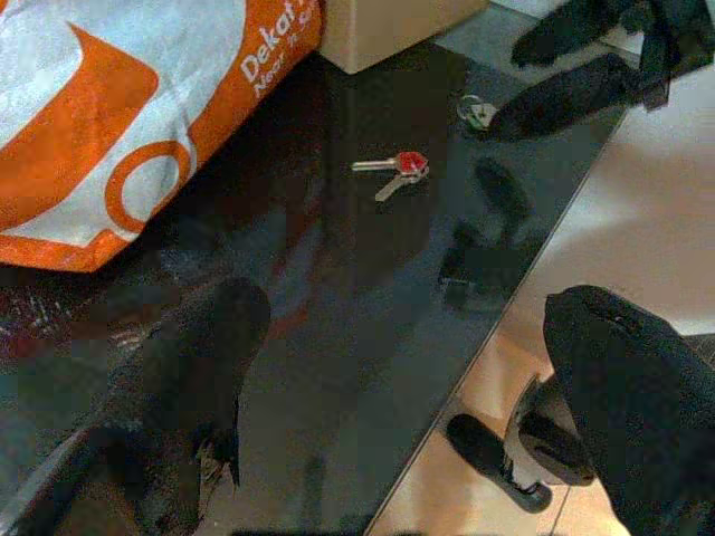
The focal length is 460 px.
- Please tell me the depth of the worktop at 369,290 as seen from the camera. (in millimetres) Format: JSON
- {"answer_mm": 279}
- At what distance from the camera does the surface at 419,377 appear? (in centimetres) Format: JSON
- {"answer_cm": 25}
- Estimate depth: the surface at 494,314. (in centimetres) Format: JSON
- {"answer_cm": 28}
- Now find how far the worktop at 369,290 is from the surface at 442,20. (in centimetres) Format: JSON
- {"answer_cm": 28}
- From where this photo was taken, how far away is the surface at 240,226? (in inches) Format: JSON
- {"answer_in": 12}
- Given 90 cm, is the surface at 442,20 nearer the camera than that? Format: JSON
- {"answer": true}
